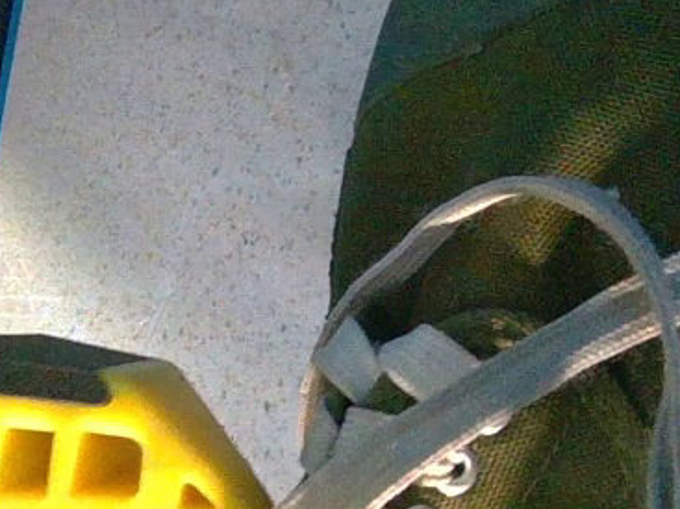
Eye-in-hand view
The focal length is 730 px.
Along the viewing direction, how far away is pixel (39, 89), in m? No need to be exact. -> Roughly 0.46 m.
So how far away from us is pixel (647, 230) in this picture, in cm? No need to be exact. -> Around 11 cm.
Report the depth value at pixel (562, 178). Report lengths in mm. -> About 115 mm from the camera.
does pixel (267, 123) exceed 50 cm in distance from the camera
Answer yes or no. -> no
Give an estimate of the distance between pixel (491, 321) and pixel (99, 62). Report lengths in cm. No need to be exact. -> About 33 cm apart.
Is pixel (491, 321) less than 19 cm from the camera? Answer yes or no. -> yes
